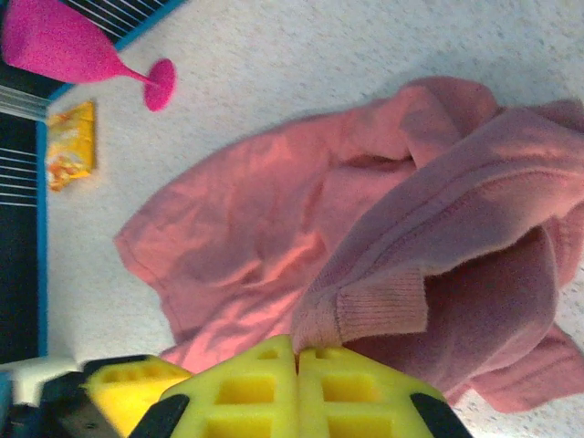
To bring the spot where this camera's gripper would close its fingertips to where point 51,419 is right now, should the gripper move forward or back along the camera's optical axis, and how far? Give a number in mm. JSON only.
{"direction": "forward", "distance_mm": 104}

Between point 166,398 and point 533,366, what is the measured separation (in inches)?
9.80

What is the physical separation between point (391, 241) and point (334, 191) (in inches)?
7.43

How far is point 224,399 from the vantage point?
6.9cm

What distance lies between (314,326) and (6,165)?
0.862 metres

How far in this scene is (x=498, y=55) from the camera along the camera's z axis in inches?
10.19

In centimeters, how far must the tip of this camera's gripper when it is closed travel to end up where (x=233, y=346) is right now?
29.9

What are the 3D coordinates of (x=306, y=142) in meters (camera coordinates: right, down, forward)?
(0.012, -0.073, 0.329)

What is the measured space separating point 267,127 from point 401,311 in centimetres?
32.4

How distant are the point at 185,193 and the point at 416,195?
14.14 inches

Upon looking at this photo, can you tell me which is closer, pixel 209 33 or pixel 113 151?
pixel 209 33

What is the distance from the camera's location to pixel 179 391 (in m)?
0.065

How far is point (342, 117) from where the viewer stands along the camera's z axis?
0.308 meters

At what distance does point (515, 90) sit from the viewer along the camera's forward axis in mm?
252

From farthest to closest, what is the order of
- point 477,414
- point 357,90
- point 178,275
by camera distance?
point 178,275 > point 357,90 > point 477,414

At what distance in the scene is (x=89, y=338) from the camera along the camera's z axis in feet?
1.881

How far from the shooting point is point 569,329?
22.7 centimetres

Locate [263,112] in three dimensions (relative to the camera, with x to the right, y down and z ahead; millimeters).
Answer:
(-33, -119, 386)

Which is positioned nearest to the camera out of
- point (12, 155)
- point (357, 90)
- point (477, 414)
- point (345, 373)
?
point (345, 373)

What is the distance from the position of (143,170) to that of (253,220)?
23.3cm

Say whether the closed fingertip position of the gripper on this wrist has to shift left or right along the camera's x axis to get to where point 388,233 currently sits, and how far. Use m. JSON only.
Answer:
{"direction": "right", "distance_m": 0.027}

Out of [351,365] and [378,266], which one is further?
[378,266]

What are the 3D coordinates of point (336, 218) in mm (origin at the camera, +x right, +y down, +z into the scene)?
(35, -3, 290)

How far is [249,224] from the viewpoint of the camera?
374 mm

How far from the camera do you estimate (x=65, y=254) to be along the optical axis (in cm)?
63.8

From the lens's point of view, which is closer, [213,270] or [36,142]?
[213,270]

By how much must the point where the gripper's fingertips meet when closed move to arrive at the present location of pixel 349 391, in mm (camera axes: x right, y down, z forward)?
(10, 0, -20)
